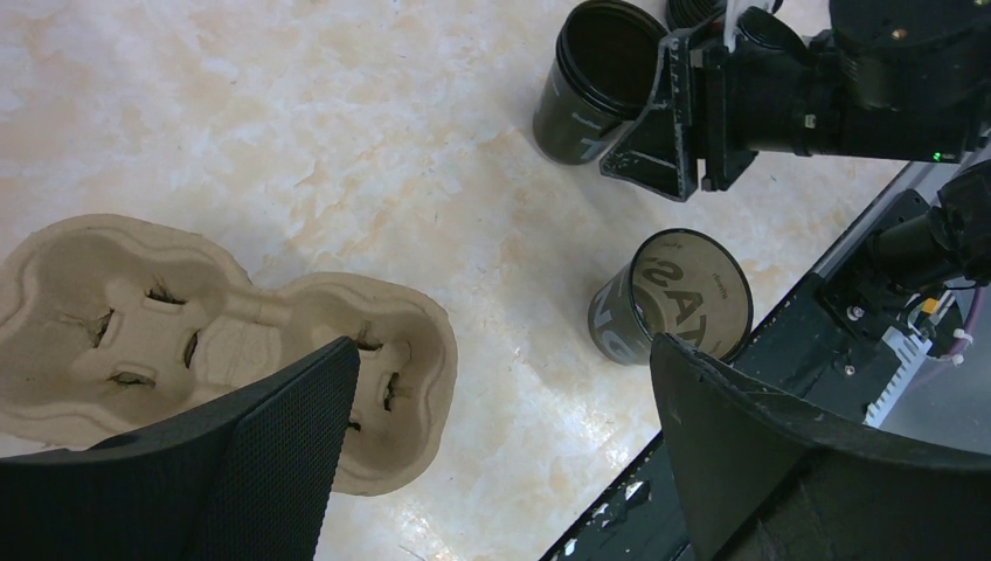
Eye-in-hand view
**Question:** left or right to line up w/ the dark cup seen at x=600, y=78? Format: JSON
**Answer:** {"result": "right"}

